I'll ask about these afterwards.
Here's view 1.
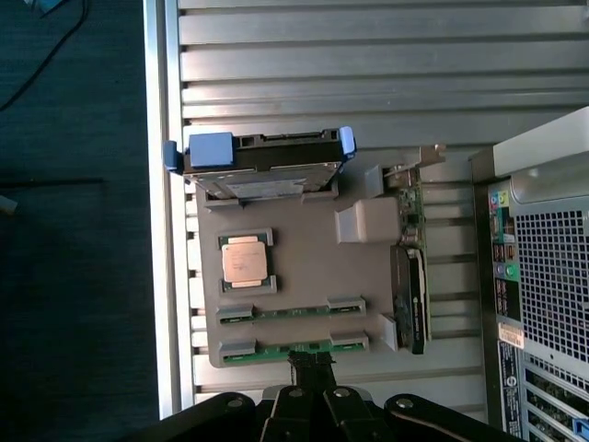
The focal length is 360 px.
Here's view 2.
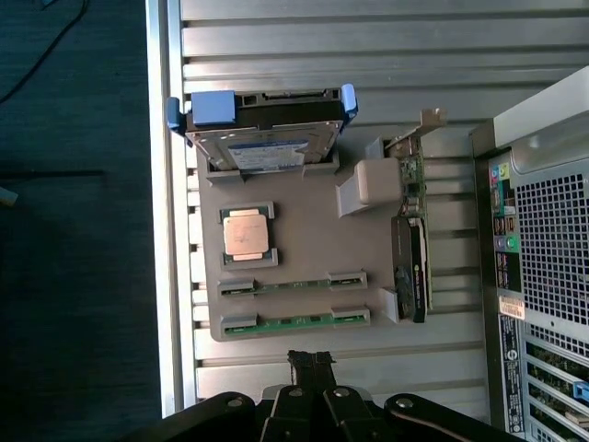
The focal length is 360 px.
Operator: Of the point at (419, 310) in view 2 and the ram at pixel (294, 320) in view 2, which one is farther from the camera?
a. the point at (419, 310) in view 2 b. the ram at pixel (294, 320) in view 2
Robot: b
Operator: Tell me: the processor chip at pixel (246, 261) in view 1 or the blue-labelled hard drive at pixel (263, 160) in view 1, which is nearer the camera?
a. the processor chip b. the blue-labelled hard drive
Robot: b
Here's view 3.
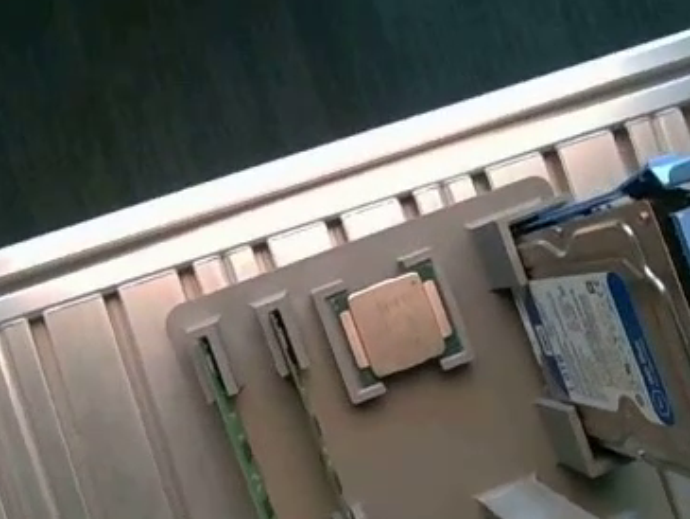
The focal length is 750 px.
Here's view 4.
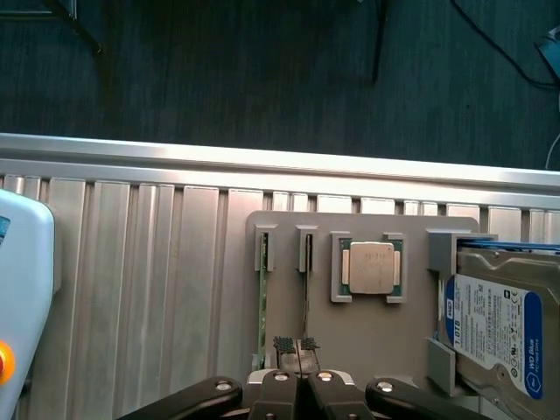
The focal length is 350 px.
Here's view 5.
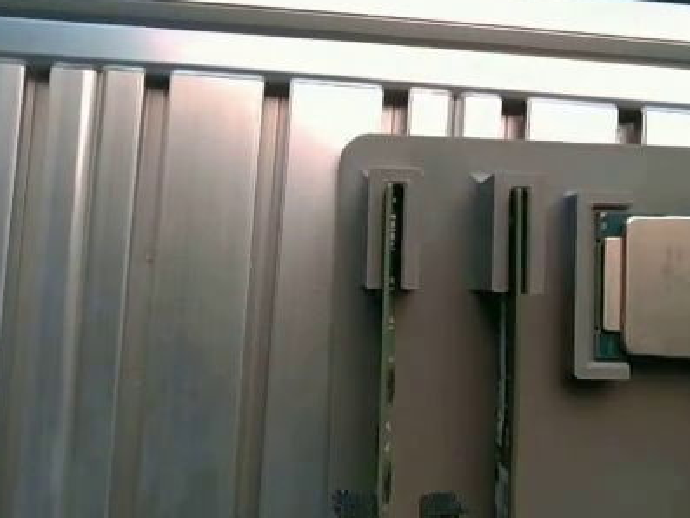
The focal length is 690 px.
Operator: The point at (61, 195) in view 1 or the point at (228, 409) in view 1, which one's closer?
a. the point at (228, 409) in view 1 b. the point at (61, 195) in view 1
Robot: a
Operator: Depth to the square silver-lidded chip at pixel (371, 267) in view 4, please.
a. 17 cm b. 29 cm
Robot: b
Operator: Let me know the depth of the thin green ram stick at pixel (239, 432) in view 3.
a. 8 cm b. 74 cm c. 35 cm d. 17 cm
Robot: c
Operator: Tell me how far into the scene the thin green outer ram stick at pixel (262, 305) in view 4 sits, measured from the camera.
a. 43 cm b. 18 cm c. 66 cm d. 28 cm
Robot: d
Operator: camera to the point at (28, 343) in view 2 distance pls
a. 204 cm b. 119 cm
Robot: b
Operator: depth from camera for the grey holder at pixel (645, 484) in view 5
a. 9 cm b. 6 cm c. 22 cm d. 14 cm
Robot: c
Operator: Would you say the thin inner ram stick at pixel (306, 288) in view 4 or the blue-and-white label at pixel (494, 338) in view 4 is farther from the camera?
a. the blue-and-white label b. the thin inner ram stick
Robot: b
